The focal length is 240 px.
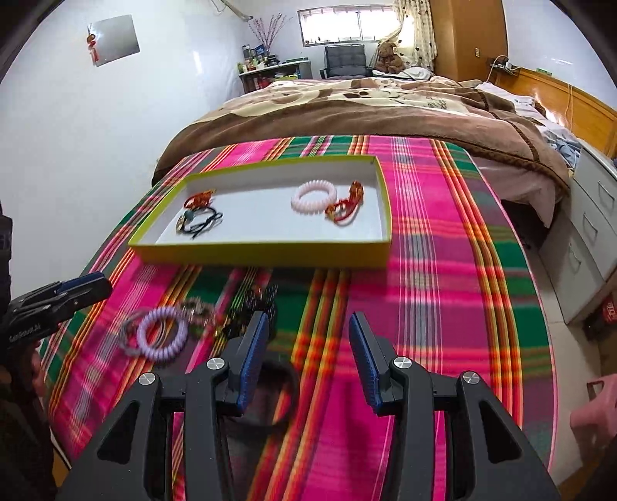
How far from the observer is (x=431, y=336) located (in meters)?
0.143

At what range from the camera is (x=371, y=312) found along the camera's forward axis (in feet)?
0.542

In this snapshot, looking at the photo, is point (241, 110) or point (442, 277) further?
point (241, 110)

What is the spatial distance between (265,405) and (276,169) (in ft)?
0.875

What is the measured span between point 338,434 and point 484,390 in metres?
0.092

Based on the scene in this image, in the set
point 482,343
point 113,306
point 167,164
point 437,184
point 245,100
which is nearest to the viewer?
point 482,343

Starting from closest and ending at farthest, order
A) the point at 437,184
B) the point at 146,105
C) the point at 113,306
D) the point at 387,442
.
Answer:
the point at 387,442, the point at 113,306, the point at 437,184, the point at 146,105

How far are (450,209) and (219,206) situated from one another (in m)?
0.283

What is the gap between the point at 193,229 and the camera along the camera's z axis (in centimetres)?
26.0

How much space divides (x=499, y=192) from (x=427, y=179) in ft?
1.829

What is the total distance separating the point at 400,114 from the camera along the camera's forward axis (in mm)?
661

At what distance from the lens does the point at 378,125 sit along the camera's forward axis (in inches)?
24.75

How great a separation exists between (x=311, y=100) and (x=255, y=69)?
203.4 centimetres

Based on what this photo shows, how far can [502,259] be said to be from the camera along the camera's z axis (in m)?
0.168

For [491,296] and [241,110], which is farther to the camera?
[241,110]

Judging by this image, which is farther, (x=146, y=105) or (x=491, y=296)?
(x=146, y=105)

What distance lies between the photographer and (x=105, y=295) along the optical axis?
0.147 m

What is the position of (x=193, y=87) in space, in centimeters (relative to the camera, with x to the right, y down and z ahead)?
(-99.1, -149.6, 149.0)

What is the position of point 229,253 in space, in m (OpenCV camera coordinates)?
(-0.067, -0.004, 0.199)

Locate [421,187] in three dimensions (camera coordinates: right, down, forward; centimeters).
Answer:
(14.2, -8.7, 26.0)

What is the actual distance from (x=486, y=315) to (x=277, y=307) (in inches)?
6.56

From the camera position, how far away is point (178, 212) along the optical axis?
12.14 inches

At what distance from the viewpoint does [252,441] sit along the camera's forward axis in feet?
0.372
